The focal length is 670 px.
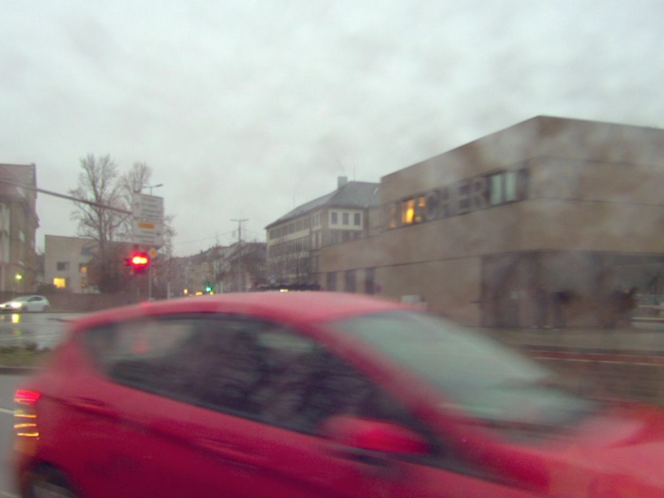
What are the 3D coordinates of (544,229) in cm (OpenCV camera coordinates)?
(740, -63, 2426)

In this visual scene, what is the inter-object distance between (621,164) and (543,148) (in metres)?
3.37

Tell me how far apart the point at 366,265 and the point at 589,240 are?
1484cm

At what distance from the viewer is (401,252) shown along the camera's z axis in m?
33.9

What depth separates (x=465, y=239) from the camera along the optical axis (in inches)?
1125

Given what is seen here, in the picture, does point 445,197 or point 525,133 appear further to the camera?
point 445,197

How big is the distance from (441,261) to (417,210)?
332 cm

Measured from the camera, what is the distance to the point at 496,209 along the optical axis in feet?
87.4

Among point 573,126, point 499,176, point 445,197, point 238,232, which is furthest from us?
point 238,232

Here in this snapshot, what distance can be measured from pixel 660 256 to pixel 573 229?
464cm

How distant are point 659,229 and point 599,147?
12.8 feet

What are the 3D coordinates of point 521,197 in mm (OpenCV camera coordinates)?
(6972, -1828, 25509)

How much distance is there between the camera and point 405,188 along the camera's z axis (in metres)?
33.7

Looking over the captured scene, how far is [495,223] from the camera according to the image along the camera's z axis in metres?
26.8

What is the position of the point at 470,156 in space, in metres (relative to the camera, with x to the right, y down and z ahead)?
(5.69, -3.69, 28.54)

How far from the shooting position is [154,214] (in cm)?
3191

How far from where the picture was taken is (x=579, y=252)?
24.8 metres

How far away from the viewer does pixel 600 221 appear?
25221 millimetres

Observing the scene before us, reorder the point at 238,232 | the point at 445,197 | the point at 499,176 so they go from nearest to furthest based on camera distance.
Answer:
the point at 499,176
the point at 445,197
the point at 238,232

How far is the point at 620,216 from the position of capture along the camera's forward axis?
1004 inches

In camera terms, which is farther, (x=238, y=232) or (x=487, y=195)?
(x=238, y=232)

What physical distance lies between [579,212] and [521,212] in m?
1.97
